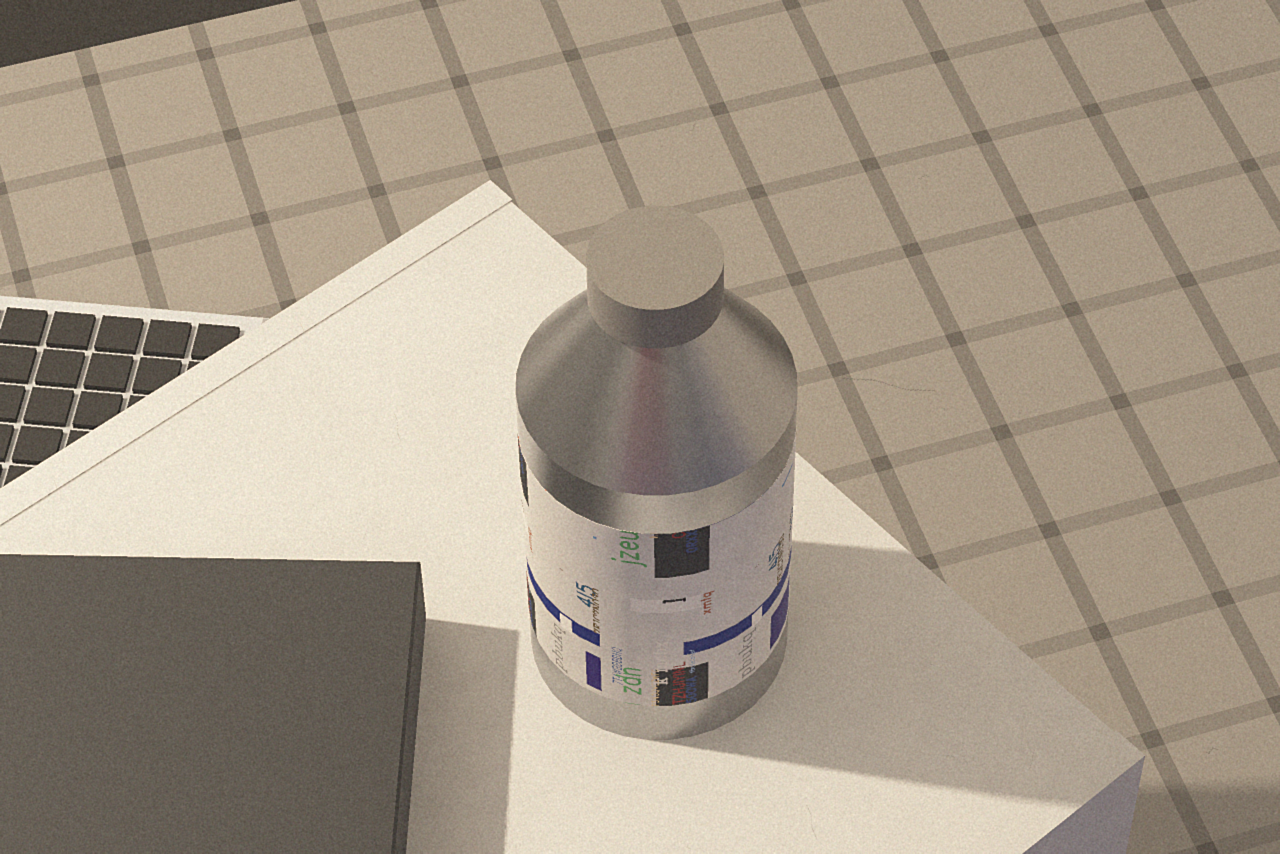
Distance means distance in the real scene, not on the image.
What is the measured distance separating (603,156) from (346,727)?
24.21 inches

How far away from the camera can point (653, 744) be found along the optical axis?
32.27 inches

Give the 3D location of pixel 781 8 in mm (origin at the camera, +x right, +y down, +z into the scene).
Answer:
(60, -178, 1431)

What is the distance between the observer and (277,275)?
1.341m

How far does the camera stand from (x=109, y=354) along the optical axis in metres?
1.294

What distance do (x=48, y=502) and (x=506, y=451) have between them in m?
0.119

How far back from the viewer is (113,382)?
128.6 centimetres

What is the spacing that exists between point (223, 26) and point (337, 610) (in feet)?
2.157

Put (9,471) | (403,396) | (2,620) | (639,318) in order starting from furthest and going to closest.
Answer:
(9,471) > (403,396) > (2,620) > (639,318)

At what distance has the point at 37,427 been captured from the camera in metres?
1.272

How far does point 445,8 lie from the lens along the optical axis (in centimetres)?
143.3

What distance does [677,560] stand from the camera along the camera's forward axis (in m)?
0.763

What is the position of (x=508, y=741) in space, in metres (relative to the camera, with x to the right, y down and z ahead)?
(-0.032, 0.077, 0.821)

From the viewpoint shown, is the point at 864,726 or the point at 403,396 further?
the point at 403,396

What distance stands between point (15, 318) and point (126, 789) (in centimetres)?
55.1

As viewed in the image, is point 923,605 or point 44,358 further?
point 44,358

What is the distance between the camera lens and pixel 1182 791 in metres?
1.187

